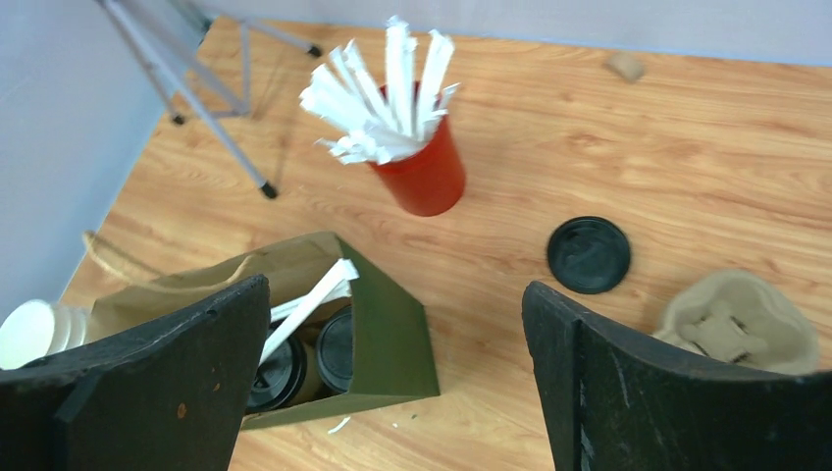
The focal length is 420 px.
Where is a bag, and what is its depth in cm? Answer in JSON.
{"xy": [393, 370], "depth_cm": 34.8}
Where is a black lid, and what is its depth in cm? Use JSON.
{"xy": [588, 250], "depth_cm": 49.0}
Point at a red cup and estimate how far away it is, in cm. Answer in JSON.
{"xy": [423, 179], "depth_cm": 48.0}
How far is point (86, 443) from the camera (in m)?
0.067
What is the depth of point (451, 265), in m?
0.545
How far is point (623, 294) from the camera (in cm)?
48.0
